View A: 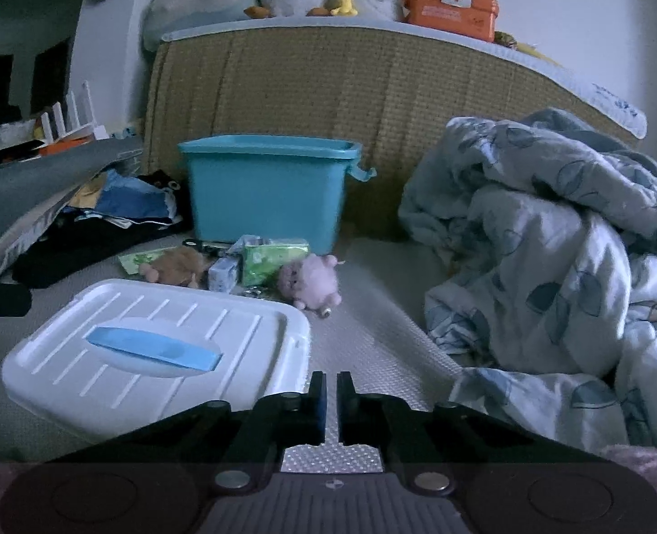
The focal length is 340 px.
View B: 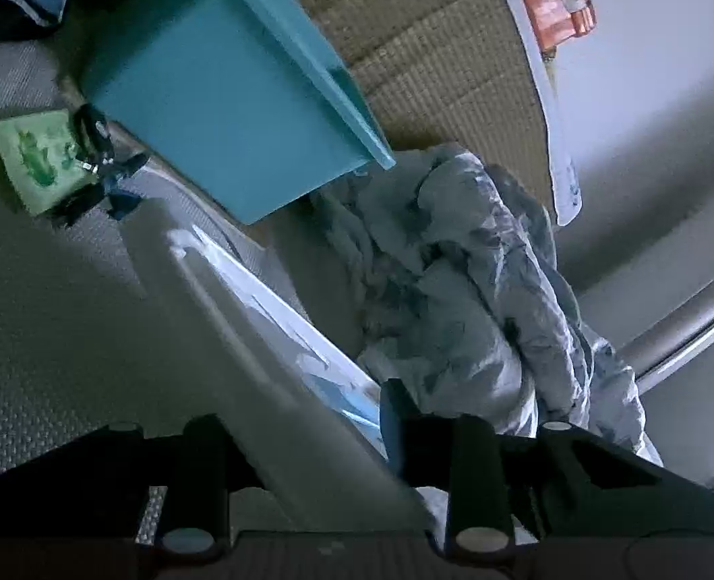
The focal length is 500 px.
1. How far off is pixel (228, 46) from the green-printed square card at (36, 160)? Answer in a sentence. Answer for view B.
I'd say 154mm.
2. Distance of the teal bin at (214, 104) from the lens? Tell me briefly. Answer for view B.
Close to 348mm.
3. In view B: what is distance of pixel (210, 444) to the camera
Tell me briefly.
Approximately 89mm.
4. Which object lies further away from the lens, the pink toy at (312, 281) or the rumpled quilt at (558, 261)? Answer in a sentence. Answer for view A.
The pink toy lies farther out.
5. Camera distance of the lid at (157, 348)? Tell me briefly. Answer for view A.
About 243mm.
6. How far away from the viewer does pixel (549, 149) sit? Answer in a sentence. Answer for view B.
It's roughly 847mm from the lens.
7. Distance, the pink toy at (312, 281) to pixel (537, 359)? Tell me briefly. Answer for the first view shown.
Estimated: 225mm.
